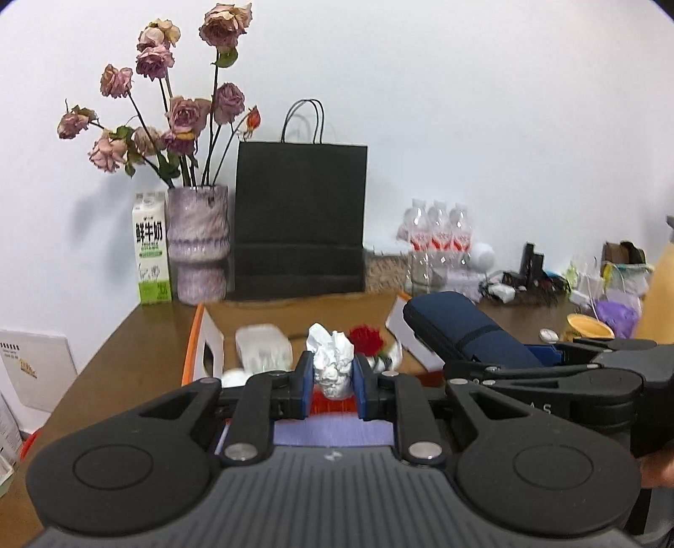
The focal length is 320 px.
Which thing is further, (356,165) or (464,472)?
(356,165)

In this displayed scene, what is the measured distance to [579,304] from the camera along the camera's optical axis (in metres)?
0.708

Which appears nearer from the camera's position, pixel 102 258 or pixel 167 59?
pixel 167 59

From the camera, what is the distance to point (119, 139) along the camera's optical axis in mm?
409

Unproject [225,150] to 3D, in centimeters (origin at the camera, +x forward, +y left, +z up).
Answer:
(62.6, 24.3, 29.3)

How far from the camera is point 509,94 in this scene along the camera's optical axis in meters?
0.685

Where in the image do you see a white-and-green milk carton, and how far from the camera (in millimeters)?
(151, 249), 573 millimeters

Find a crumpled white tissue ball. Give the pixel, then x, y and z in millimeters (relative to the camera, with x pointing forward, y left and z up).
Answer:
[332, 363], at (139, 1, -37)

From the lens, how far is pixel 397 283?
0.685m

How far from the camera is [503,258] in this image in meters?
0.841

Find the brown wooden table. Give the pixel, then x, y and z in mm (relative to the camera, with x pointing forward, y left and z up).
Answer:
(122, 358), at (395, 327, -118)

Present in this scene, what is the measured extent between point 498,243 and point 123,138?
37.50 inches

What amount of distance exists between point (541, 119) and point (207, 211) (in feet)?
3.201

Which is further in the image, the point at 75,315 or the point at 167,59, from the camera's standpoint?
the point at 75,315

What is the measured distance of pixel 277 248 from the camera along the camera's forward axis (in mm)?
609

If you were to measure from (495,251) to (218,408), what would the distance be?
90.5 centimetres

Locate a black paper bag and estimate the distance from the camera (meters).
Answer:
(299, 219), 0.602 meters

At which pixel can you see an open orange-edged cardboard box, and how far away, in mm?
(201, 345), 355 mm

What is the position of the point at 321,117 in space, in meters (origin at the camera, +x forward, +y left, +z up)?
(0.645, 0.030, 0.374)

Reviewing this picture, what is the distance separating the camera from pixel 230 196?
0.645 m

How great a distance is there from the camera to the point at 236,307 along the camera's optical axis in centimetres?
46.4

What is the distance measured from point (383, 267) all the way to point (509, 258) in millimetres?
461
